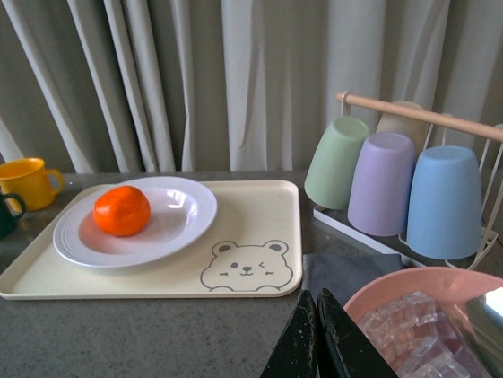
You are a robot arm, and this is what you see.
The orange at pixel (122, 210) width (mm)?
75mm or so.
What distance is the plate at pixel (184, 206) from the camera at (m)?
Approximately 0.566m.
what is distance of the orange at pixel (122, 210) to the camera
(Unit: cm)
About 48.6cm.
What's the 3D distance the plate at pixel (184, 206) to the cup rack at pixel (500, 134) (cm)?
Roughly 43.8cm.
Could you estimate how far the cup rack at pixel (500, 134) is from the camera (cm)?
Close to 36.8cm.
